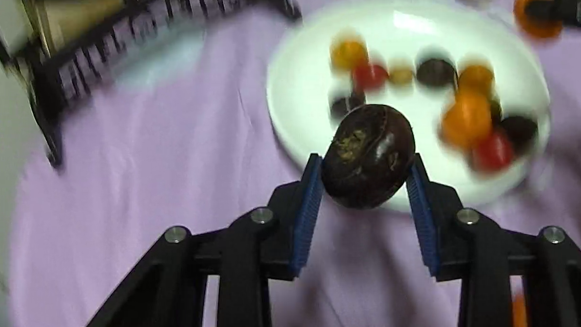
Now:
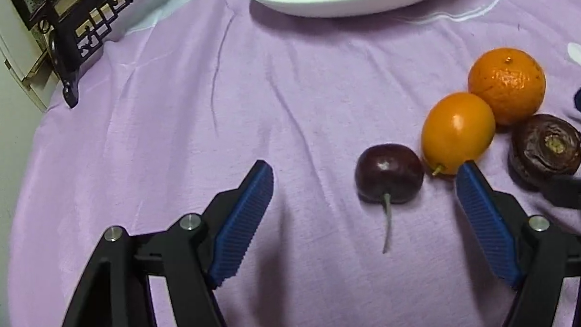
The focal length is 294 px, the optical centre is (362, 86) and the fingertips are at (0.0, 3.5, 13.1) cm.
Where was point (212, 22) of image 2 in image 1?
[224, 128]
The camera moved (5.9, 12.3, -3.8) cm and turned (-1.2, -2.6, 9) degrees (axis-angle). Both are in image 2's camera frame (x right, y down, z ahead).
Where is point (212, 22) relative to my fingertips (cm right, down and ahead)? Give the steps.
In image 1: (224, 128)
Lens distortion: too large to triangulate
Depth by eye ≈ 29.1 cm
Right of the camera ≈ -16.7 cm
Down from the camera ≈ -7.1 cm
From the fingertips = (right, down, depth) - fingertips = (-16.7, -7.1, 29.1) - (0.0, 3.5, 13.1) = (-16.7, -10.6, 16.0) cm
Between the fingers? no
